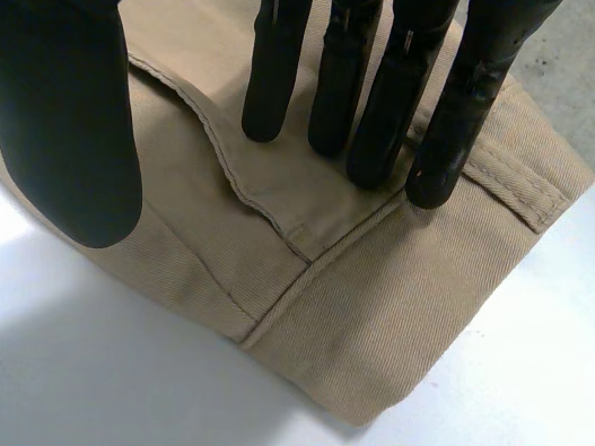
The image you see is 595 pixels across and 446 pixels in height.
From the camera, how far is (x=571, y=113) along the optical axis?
0.620 m

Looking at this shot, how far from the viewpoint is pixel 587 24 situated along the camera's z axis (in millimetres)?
582

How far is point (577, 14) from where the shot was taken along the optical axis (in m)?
0.584

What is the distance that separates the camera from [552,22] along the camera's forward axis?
600 millimetres

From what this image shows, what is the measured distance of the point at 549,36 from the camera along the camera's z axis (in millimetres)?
608

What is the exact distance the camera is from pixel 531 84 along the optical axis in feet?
2.082

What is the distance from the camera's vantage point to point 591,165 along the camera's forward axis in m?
0.626
